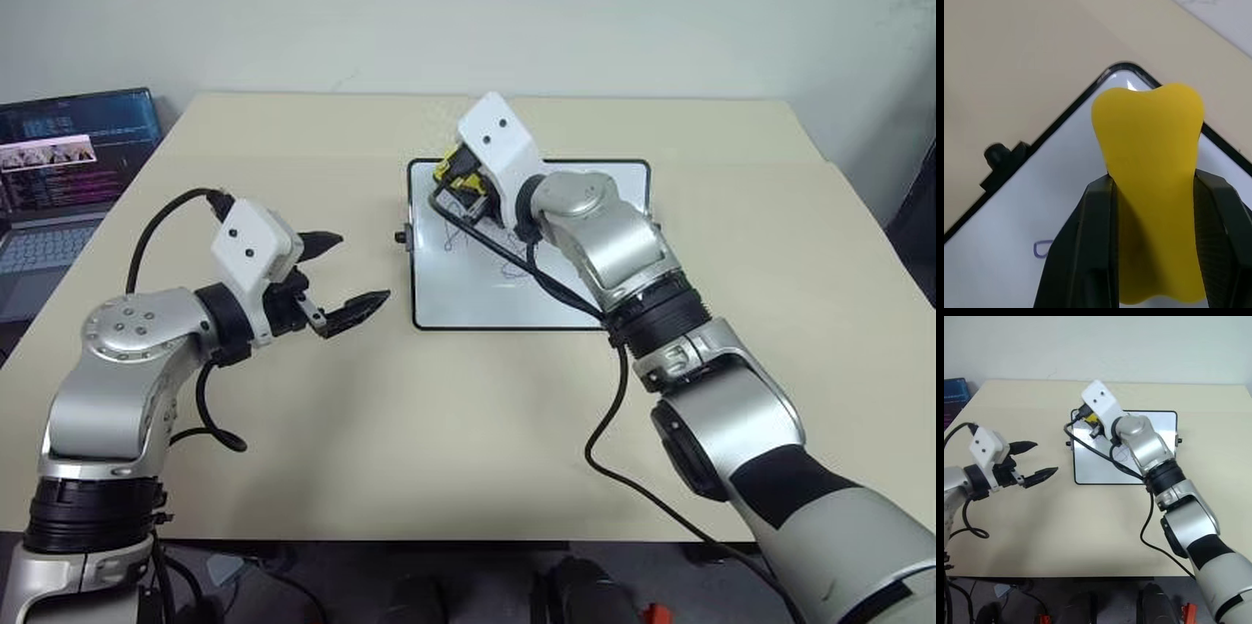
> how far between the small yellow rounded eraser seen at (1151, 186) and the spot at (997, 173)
about 0.10m
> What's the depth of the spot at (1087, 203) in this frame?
about 0.08m
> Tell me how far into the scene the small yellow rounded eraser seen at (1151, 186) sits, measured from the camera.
about 0.09m
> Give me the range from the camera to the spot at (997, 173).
about 0.16m
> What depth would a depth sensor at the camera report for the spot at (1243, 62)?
about 0.15m
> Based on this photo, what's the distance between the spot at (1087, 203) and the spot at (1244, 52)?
about 0.13m
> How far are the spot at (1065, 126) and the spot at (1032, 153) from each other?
about 0.02m
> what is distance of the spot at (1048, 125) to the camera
about 0.16m
